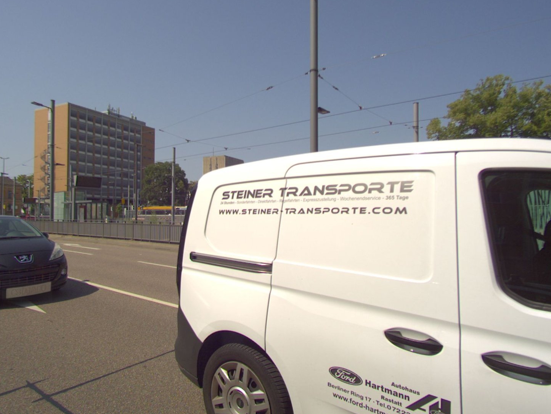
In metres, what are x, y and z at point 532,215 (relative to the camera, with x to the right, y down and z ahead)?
(0.96, 0.03, 1.54)

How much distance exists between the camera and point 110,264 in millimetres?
10783

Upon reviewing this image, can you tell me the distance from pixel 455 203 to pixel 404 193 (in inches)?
8.1

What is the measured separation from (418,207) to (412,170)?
0.58 ft

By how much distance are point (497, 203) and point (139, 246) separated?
1651cm

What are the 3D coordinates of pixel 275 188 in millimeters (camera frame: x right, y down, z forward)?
(-6, -108, 2277)

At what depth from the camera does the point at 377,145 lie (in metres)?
1.95

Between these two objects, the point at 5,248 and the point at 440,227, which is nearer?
the point at 440,227

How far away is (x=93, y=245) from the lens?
59.6ft

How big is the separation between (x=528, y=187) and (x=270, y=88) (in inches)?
54.9

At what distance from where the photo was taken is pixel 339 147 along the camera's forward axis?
2.08 m

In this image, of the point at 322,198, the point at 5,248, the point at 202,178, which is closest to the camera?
the point at 322,198

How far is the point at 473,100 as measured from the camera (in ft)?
5.22

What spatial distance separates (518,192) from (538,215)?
0.12 metres

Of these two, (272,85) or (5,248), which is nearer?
(272,85)

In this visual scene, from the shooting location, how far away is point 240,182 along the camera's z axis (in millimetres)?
2467

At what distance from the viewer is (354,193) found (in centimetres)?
191

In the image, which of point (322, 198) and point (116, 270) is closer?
point (322, 198)

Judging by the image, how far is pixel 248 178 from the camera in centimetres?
245

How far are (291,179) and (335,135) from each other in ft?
1.17

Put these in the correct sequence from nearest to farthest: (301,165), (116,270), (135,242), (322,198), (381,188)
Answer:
(381,188)
(322,198)
(301,165)
(116,270)
(135,242)

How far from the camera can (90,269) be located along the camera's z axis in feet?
30.7

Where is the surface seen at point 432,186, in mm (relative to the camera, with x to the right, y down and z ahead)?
(691, -90, 1770)
